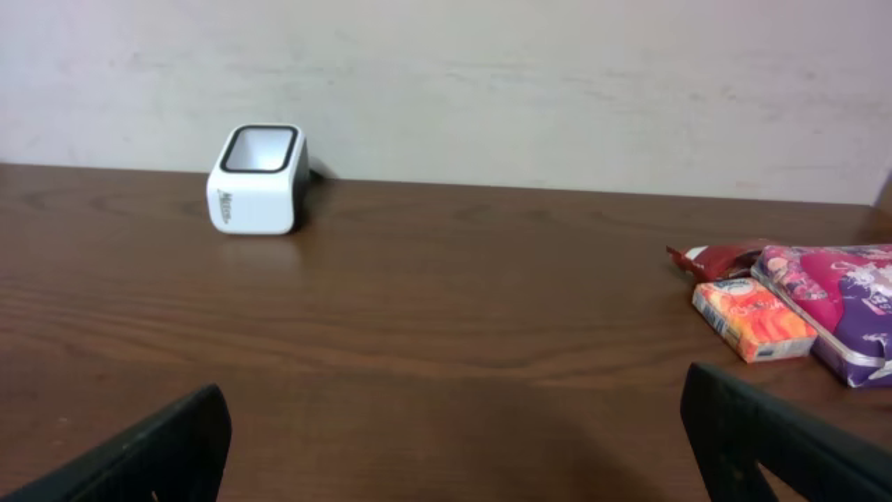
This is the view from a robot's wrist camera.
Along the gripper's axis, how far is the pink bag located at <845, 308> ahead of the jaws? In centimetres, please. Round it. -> About 21 centimetres.
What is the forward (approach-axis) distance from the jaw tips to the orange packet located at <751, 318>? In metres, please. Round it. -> About 0.23 metres.
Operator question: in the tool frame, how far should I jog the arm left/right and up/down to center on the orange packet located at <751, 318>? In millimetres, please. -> Right: 240 millimetres, down: 123 millimetres.
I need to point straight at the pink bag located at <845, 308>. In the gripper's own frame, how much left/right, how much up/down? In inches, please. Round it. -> Right: 12 inches, down: 4 inches.
